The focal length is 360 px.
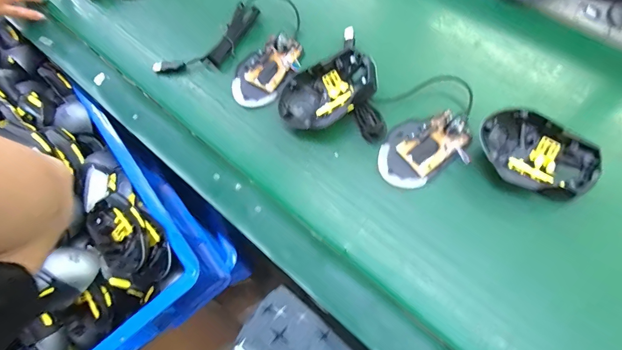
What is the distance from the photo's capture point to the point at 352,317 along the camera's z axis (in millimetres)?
369

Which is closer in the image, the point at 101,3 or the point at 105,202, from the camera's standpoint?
the point at 105,202

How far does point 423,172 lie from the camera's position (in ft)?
1.306

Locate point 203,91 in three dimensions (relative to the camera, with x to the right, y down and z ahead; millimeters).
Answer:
(-144, -112, 493)

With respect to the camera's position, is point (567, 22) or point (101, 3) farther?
point (101, 3)

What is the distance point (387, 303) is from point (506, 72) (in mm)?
307

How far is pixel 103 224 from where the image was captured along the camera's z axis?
509 millimetres

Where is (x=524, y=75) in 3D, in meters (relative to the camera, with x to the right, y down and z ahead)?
(0.253, -0.118, 0.423)

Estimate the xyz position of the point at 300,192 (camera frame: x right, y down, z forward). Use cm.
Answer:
(-1.2, 2.1, 42.3)

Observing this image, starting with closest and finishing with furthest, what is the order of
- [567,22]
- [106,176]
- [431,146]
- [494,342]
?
[494,342], [431,146], [567,22], [106,176]

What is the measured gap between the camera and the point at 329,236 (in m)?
0.398

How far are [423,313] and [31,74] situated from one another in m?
0.748

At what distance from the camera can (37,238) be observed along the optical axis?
0.742 feet

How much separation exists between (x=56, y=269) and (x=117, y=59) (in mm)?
304

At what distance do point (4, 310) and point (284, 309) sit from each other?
1.048 ft

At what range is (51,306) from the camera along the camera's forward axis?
17.86 inches

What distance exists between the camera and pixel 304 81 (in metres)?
0.439

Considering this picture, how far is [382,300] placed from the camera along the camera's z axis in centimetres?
36.6

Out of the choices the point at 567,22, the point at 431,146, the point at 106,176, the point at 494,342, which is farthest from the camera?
the point at 106,176

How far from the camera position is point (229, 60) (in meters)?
0.494

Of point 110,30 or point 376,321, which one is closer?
point 376,321

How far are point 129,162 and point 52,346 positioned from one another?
0.824ft

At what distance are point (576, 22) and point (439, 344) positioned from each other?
42.0 cm
